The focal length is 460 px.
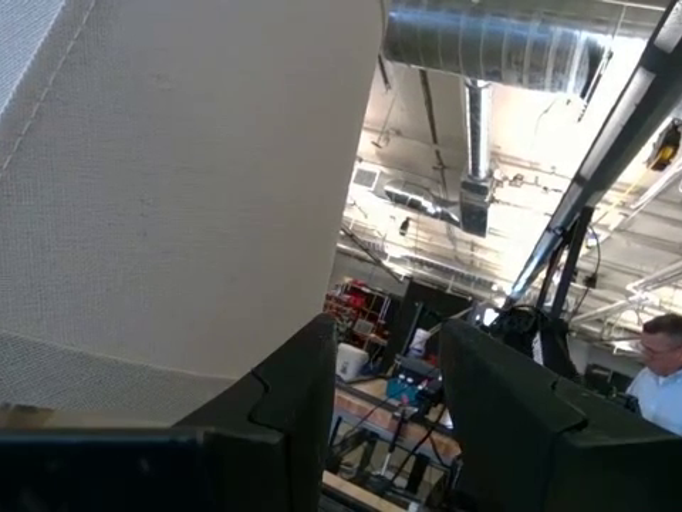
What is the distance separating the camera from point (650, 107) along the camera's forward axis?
1.855 metres

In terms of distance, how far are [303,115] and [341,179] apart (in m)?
0.036

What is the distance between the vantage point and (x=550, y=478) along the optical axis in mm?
61

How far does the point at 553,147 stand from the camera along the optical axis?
140.94 inches

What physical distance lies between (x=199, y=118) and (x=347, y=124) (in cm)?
8.4

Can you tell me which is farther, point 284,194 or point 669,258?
point 669,258

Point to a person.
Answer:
(672, 377)

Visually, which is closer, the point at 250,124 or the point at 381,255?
the point at 250,124

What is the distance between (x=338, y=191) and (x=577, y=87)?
104.16 inches

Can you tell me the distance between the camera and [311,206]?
195mm

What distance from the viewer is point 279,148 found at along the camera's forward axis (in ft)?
0.584

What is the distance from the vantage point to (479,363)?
0.082 m

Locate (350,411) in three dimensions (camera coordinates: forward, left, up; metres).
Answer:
(2.127, -0.044, -0.722)

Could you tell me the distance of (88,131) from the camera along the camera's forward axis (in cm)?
12.6

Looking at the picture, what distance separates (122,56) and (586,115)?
3.058 m

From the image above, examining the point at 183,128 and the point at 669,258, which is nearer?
the point at 183,128

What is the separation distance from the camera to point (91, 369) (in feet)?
0.406

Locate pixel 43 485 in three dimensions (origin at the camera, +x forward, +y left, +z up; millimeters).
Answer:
(35, 23, -17)
